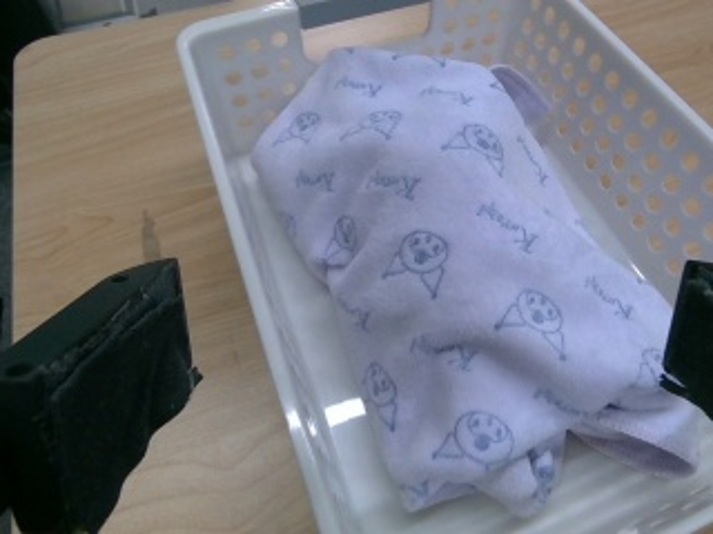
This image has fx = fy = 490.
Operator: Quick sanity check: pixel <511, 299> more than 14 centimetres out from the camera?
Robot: Yep
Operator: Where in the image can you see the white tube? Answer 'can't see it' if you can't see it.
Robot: can't see it
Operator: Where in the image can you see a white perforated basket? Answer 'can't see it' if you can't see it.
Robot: <685, 176>
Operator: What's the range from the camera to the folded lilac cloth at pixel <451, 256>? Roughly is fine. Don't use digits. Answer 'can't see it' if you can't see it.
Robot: Nineteen centimetres
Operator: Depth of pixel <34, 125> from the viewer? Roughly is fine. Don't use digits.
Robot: Thirty-three centimetres
